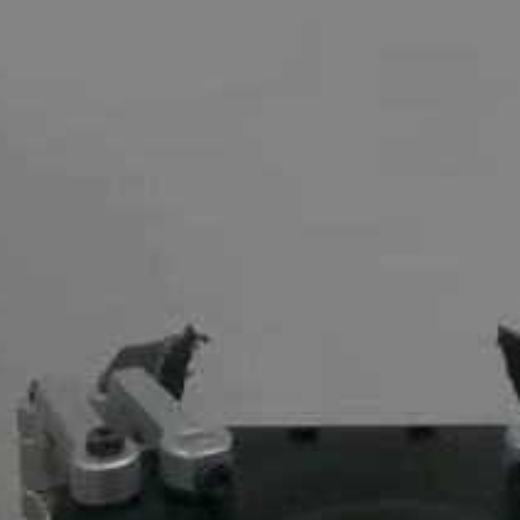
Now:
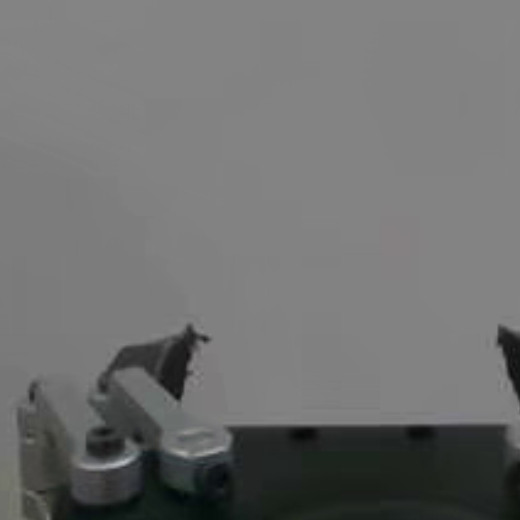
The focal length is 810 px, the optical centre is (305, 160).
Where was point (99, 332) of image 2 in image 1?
[101, 334]
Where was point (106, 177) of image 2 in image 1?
[108, 176]
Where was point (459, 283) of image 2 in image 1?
[462, 284]
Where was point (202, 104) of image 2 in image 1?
[205, 103]
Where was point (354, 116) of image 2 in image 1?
[357, 116]
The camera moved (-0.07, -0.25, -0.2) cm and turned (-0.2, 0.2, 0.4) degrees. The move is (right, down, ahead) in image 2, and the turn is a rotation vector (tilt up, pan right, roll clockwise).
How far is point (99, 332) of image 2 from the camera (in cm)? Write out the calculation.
In image 1: (101, 334)
Lens distortion: small
With the camera's turn undone = (101, 334) rotated by (0.2, -0.2, -0.4) degrees = (99, 333)
Shift in y = 333 − 332 = 1 px, too small to triangulate
Depth by eye ≈ 64.7 cm
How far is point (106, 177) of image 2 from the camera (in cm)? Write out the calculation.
In image 1: (108, 176)
Lens distortion: small
With the camera's turn undone = (108, 176) rotated by (0.2, -0.2, -0.4) degrees = (105, 175)
Shift in y = 175 − 177 = -2 px, too small to triangulate
Depth by eye ≈ 63.3 cm
